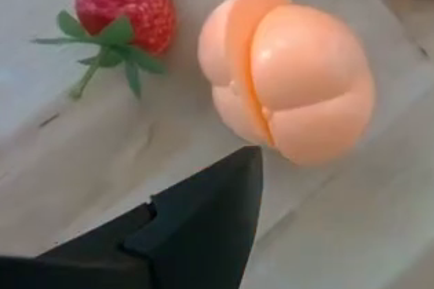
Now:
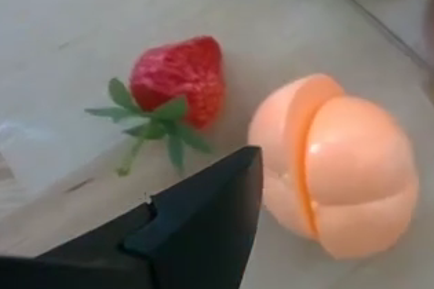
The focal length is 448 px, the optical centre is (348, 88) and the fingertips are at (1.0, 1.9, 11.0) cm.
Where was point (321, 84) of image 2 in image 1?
out of view
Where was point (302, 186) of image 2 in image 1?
[251, 94]
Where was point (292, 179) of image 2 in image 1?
[240, 87]
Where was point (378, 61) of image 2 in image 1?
out of view
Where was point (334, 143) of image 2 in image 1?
[280, 48]
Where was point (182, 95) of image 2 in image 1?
[124, 16]
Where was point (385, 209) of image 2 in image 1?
[339, 109]
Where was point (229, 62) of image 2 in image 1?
out of view
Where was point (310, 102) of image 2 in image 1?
[253, 11]
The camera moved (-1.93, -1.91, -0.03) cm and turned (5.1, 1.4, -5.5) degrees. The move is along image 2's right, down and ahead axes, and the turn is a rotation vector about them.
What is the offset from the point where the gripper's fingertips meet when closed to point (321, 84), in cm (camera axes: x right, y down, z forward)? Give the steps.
Same point in image 1: out of view, so can't triangulate
Depth by eye ≈ 14.7 cm
Right of the camera = (x − centre x) × depth / focal length = (321 − 348) × 14.7 / 448 = -0.9 cm
Down from the camera = (y − centre y) × depth / focal length = (84 − 88) × 14.7 / 448 = -0.1 cm
From the fingertips = (right, down, depth) − fingertips = (-0.9, -0.1, 14.7) − (1.0, 1.9, 11.0) = (-1.9, -2.0, 3.7) cm
Would the fingertips close on that exact spot? no
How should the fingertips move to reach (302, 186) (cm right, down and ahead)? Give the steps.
Same point in image 1: (251, 94)
Lens distortion: small
With the camera's turn undone = (251, 94) rotated by (-5.1, -1.4, 5.5) degrees = (237, 124)
Parallax in x = 237 − 302 = -65 px
Pixels from centre = 237 − 348 = -111 px
Depth = (focal length × move right − pixels from centre × move ahead) / parallax = (448 × (-1.93) − (-111) × (-0.03)) / (-65) = (-864.64 − 3.33) / (-65) = -867.97 / (-65) = 13.4 cm
Right of the camera = (x − centre x) × depth / focal length = (302 − 348) × 13.4 / 448 = -1.4 cm
Down from the camera = (y − centre y) × depth / focal length = (186 − 88) × 13.4 / 448 = 2.9 cm
From the fingertips = (right, down, depth) − fingertips = (-1.4, 2.9, 13.4) − (1.0, 1.9, 11.0) = (-2.4, 1.0, 2.4) cm
Would the fingertips close on that exact spot? no
